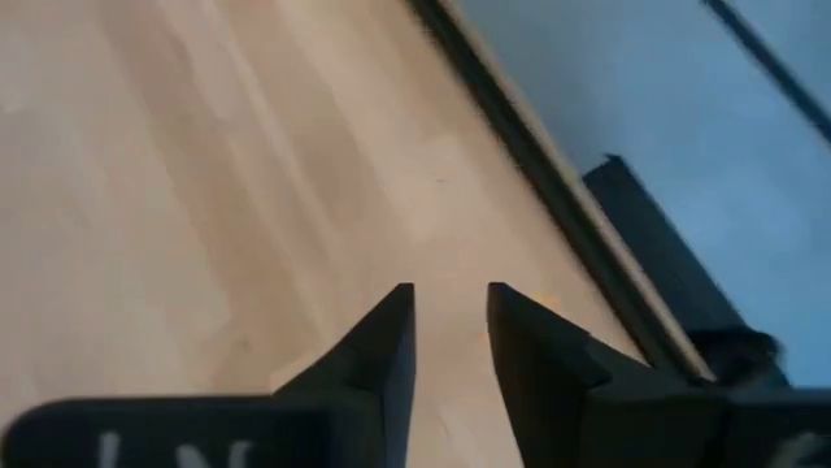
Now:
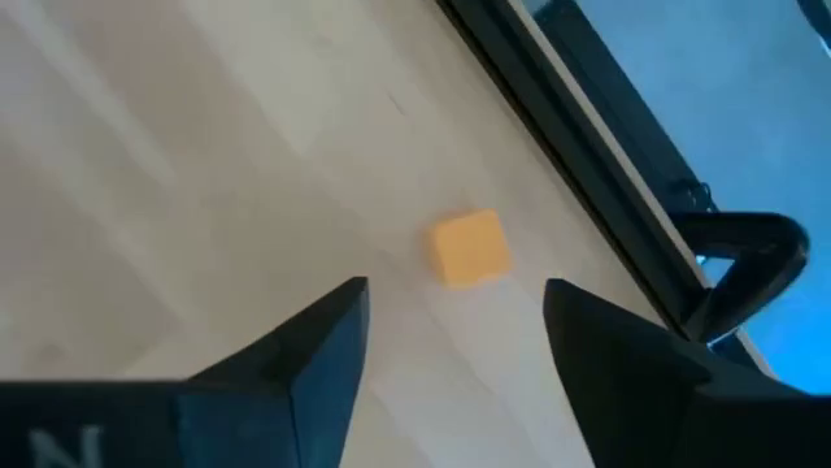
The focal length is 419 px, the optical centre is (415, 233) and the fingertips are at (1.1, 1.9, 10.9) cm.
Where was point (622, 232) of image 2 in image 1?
[643, 338]
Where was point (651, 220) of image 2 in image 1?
[659, 328]
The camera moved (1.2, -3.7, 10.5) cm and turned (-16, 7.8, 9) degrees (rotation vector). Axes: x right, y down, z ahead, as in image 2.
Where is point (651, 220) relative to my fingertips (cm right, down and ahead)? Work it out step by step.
Same point in image 1: (659, 328)
Lens distortion: small
Corrected for the turn = (659, 328) rotated by (16, -7.8, -9) degrees = (588, 175)
Disparity in x = 588 − 651 = -63 px
Pixels from centre = 588 − 415 = 173 px
Depth = (focal length × move right − pixels from centre × move ahead) / disparity = (419 × 1.2 − 173 × 10.5) / (-63) = (502.8 − 1816.5) / (-63) = -1313.7 / (-63) = 20.9 cm
Right of the camera = (x − centre x) × depth / focal length = (651 − 415) × 20.9 / 419 = 11.8 cm
Down from the camera = (y − centre y) × depth / focal length = (220 − 233) × 20.9 / 419 = -0.6 cm
From the fingertips = (right, down, depth) − fingertips = (11.8, -0.6, 20.9) − (1.1, 1.9, 10.9) = (10.7, -2.5, 10.0) cm
Would closing now pinch that exact spot? no
